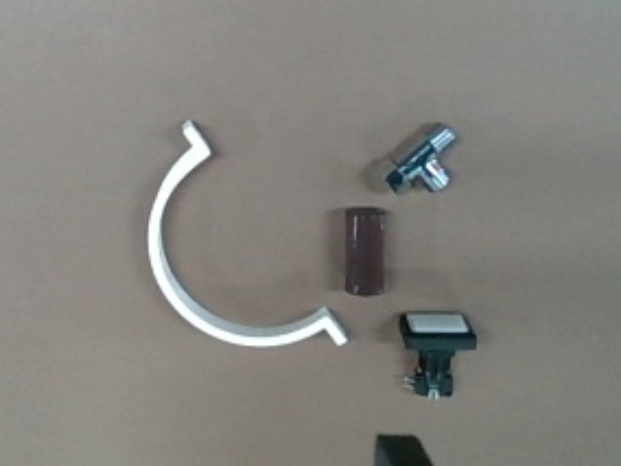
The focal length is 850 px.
how far is the spot at pixel (173, 14) from the spot at pixel (322, 136) in real life
(in inches) No need to be exact.

6

From the spot at pixel (180, 237), how far is the spot at pixel (75, 143) in inches? No need to be exact.

4

how far away is the spot at pixel (265, 189) from the spot at pixel (613, 351)
(in inches) No need to be exact.

11

Where along the depth axis is the spot at pixel (180, 237), counting from the camera in inches? No need to be exact.

25

How far away from the viewer does the spot at pixel (75, 143) sit in inches? No need to be exact.

24

